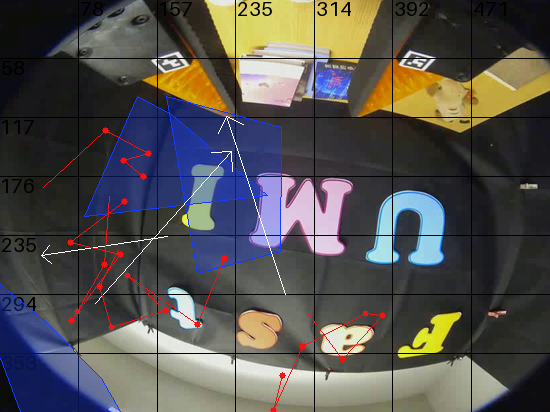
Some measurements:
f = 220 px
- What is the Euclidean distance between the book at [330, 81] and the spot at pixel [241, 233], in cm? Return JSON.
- {"result_cm": 69}
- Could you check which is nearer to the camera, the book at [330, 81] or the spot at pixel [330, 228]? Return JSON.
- {"result": "book at [330, 81]"}
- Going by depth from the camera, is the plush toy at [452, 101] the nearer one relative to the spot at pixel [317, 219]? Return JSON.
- {"result": true}
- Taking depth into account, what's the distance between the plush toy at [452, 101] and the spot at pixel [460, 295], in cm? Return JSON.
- {"result_cm": 97}
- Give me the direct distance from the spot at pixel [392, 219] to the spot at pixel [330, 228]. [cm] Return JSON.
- {"result_cm": 24}
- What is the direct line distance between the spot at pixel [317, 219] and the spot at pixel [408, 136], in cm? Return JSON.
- {"result_cm": 53}
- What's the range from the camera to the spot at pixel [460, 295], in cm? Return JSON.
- {"result_cm": 67}
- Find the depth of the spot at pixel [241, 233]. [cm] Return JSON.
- {"result_cm": 86}
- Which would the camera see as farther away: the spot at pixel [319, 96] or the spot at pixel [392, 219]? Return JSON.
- {"result": "spot at pixel [392, 219]"}
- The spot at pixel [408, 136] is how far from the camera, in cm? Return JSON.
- {"result_cm": 70}
